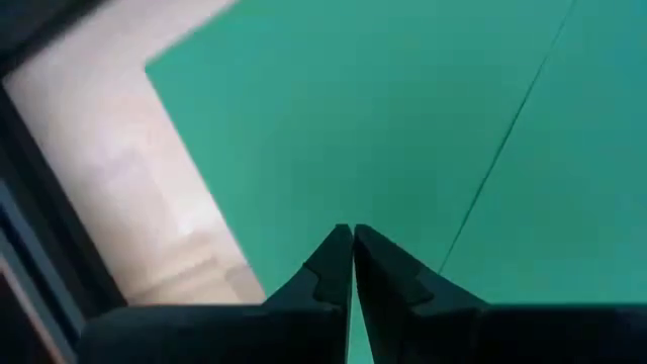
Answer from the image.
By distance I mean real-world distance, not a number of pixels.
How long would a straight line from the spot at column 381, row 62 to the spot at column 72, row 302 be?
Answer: That's roughly 15 centimeters.
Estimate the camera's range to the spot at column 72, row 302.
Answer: Looks like 13 centimeters.
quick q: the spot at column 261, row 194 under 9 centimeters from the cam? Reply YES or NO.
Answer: NO
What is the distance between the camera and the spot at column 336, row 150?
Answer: It's roughly 13 centimeters from the lens.
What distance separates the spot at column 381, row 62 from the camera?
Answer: Roughly 12 centimeters.
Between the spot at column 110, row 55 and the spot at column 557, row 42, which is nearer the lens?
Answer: The closer one is the spot at column 557, row 42.
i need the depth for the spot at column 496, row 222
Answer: Looks like 12 centimeters.
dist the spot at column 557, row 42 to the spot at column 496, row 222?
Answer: My estimate is 6 centimeters.
